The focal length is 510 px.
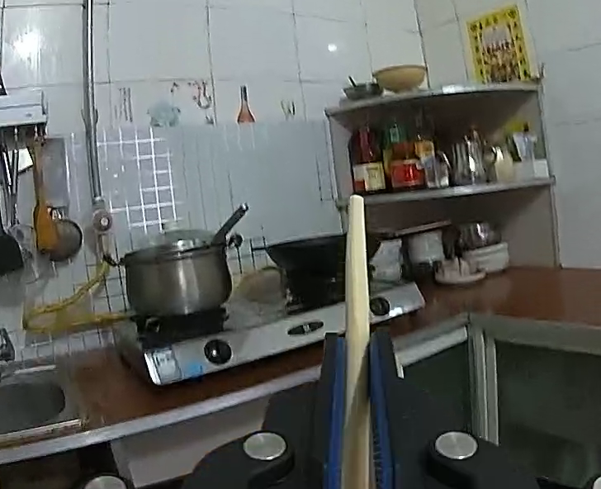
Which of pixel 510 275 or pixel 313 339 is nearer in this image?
pixel 313 339

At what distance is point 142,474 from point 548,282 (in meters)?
1.244

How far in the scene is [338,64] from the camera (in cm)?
176.5

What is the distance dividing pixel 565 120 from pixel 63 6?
5.308 ft

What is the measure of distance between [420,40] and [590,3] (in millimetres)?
796

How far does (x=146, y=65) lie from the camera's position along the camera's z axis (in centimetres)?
140.4

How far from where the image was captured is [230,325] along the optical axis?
1083mm

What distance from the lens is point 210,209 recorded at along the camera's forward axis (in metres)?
1.527

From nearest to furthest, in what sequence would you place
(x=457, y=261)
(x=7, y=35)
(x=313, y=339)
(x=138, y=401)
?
1. (x=138, y=401)
2. (x=313, y=339)
3. (x=7, y=35)
4. (x=457, y=261)

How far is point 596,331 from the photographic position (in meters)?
0.949

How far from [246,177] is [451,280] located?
2.420 ft

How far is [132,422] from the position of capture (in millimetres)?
820

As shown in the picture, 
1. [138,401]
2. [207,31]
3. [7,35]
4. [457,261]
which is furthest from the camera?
[457,261]

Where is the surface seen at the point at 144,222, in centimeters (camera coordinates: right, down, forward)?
(-44.7, -5.9, 141.1)

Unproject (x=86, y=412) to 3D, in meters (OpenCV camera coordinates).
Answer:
(-0.403, 0.313, 0.857)

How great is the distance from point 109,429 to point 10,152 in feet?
2.540

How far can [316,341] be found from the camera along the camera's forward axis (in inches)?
43.56

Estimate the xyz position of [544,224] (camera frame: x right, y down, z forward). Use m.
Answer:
(0.839, -0.065, 1.622)

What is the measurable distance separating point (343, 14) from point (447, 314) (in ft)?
3.869

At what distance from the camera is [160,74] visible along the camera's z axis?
4.686ft

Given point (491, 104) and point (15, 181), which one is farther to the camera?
point (491, 104)

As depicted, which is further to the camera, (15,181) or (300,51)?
(300,51)

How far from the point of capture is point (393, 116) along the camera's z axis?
171.0cm
